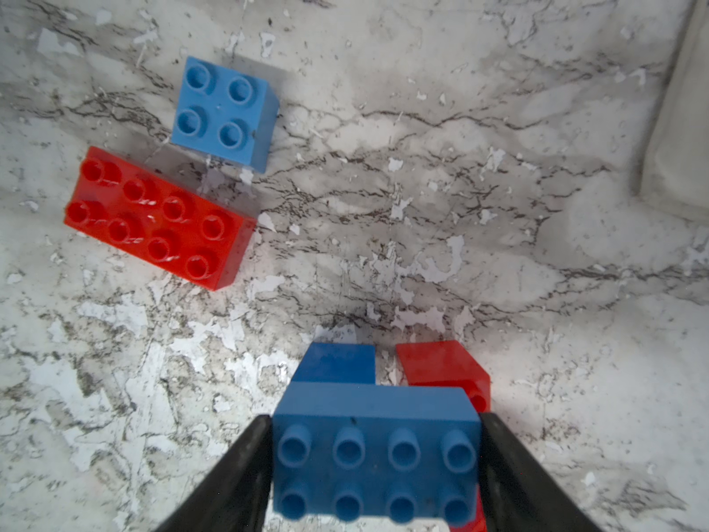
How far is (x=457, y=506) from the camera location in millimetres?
80

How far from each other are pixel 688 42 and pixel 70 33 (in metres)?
0.280

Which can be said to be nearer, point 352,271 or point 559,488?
point 559,488

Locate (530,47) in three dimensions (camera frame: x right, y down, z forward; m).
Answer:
(0.083, -0.095, 0.135)

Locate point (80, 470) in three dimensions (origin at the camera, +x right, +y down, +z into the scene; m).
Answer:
(-0.134, 0.094, 0.154)

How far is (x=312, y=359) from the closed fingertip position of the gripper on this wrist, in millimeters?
40

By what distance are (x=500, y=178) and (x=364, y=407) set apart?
11.7cm

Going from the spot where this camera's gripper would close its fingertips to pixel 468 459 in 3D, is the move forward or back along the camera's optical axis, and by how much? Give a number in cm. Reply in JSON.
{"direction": "back", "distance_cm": 1.7}

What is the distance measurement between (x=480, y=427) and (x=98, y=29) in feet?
0.682

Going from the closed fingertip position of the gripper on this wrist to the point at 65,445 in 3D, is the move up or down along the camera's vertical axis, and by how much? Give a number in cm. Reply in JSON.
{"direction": "down", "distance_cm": 3.1}

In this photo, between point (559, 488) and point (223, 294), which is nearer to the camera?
point (559, 488)

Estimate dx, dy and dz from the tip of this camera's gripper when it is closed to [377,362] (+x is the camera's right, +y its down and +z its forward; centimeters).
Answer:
(0.7, -0.5, 5.4)

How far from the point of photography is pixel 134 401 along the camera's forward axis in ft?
0.494

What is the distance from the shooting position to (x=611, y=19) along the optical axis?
0.134 meters

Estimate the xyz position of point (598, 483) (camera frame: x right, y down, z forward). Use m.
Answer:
(0.133, 0.110, 0.156)

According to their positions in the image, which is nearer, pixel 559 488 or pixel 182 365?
pixel 559 488

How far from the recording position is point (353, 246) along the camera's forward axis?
5.66 inches

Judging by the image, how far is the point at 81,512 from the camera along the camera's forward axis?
156 mm

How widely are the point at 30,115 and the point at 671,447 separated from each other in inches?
13.87

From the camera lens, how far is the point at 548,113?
0.138 meters

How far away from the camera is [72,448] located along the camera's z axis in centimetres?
15.3

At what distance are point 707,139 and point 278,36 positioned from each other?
0.667 ft

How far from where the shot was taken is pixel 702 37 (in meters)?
0.131

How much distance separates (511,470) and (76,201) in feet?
0.551

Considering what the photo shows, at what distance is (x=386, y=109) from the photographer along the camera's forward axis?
0.452ft
